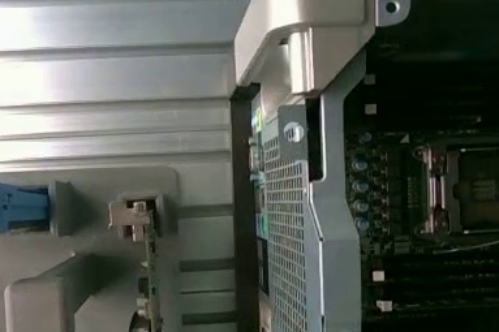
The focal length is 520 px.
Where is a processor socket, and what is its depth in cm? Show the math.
Location: (482, 179)
Opposite edges: (480, 137), (484, 233)
Apparent span = sqrt((484 - 480)^2 + (233 - 137)^2) = 96 px
True span ≈ 6.9 cm
Distance from the camera = focal length * true span / apparent span = 520 * 6.9 / 96 = 37.4 cm
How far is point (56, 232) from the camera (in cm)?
33.2
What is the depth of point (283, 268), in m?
0.285
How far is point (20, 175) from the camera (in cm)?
37.1
